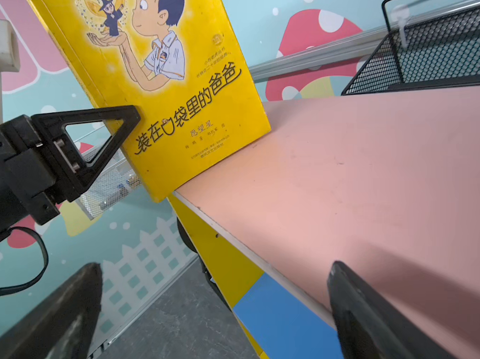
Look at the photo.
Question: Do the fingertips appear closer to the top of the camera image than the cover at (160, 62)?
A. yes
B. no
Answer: B

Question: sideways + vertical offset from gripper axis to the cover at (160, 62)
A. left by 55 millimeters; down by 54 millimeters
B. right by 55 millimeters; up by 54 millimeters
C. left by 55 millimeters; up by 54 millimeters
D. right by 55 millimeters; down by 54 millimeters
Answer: C

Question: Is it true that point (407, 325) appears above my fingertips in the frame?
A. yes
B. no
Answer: B

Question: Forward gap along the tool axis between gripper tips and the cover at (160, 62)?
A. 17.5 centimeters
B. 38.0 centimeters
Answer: A

